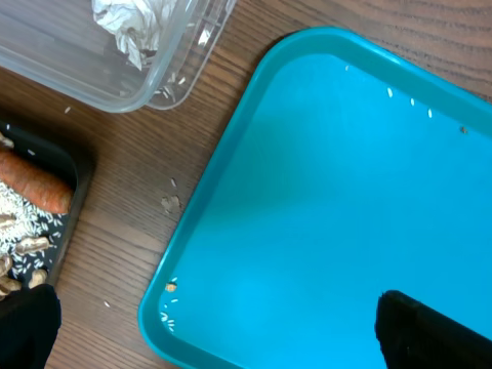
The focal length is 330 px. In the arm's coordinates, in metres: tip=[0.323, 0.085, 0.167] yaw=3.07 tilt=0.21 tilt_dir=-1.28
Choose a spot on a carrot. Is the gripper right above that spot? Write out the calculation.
Carrot: pixel (32, 182)
Spot straight below the gripper: (235, 171)
Offset right in the image ≈ -0.153 m
Offset up in the image ≈ -0.008 m
Image right, in the arm's axes = (cos(yaw), sin(yaw)) = (cos(3.07), sin(3.07)) = (-0.997, 0.072)
Image up, in the arm's axes = (-sin(yaw), cos(yaw)) = (-0.072, -0.997)
Move = offset right · image right + offset up · image up = -0.153 · (-0.997, 0.072) + (-0.008) · (-0.072, -0.997) = (0.153, -0.003) m
Goal = tip + move = (0.323, 0.085) + (0.153, -0.003) = (0.476, 0.082) m
Distance to move = √(0.153² + (-0.003)²) = 0.153 m
Lined up (within 0.02 m)? 0.153 ≥ 0.02, so no
